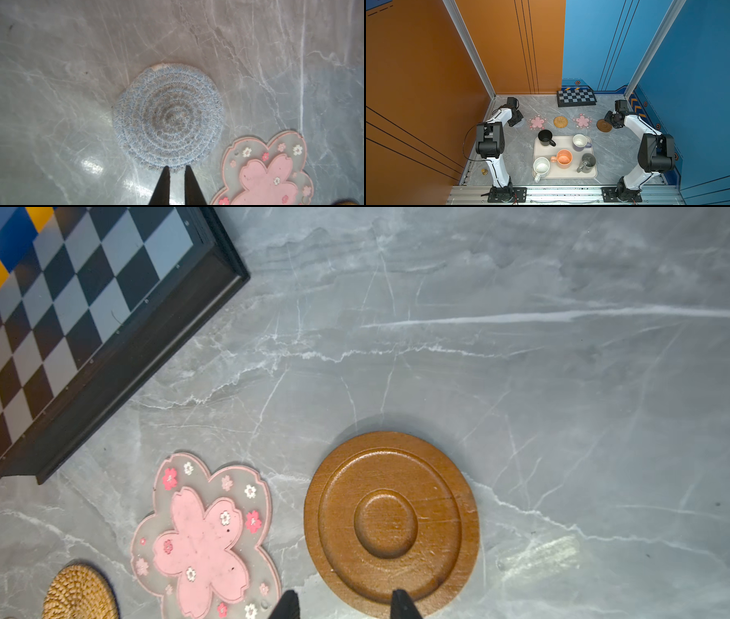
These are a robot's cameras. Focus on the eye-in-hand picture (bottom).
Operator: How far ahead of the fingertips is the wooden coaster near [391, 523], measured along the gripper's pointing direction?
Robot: 7.5 cm
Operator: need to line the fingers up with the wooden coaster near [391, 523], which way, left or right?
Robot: right
